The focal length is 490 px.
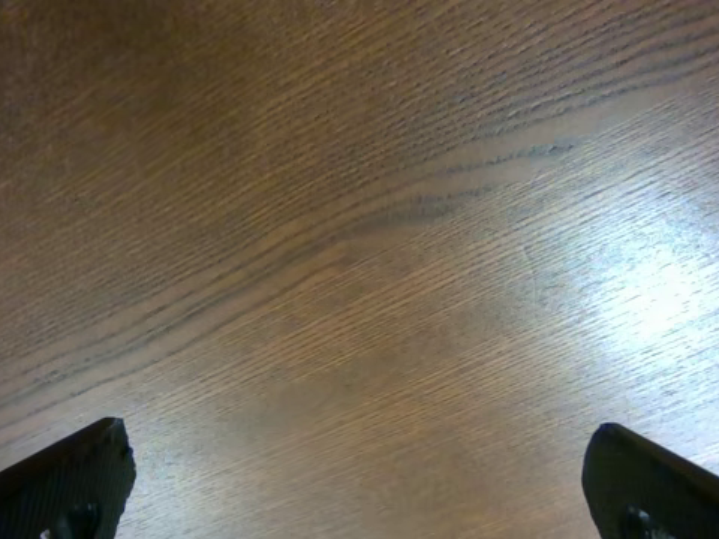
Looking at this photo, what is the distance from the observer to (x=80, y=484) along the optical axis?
0.077m

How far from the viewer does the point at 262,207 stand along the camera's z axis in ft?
0.637

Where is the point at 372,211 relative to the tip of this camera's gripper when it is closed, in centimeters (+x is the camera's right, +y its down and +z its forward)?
(0.6, -5.8, 10.1)

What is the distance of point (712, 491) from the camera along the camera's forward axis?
65 millimetres

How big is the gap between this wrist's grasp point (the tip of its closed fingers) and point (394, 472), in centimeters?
17.4

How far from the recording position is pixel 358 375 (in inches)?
8.95

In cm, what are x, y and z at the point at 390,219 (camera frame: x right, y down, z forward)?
(1.2, -2.0, 19.7)

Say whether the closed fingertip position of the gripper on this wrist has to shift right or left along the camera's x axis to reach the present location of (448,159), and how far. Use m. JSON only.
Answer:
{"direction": "right", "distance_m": 0.035}

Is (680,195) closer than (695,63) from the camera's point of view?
No

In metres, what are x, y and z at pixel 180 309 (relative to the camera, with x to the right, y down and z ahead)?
(-0.078, 0.017, 0.212)

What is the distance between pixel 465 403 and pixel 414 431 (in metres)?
0.029

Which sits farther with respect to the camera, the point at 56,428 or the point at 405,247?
the point at 56,428

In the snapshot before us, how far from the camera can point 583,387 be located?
23.3 cm

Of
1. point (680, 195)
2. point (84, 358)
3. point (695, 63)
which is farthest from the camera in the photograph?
point (84, 358)

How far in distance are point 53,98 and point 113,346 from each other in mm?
107

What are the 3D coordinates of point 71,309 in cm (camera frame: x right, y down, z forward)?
(-12.6, 1.7, 21.1)

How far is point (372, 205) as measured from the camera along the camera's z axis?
19.5 cm

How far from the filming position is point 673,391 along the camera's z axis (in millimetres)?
235

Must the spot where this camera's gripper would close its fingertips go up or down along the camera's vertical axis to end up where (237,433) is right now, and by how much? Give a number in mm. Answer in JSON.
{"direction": "down", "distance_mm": 47}

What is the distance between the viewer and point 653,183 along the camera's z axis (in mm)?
193

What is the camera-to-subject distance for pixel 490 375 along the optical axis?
0.229 metres

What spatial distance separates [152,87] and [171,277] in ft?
0.250

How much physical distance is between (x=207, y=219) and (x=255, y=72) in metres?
0.060

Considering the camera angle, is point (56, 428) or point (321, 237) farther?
point (56, 428)

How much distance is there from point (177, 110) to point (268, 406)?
0.138 m

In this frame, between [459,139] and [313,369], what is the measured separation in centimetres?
11.9

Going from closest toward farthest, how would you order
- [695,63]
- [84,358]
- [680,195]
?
[695,63] < [680,195] < [84,358]
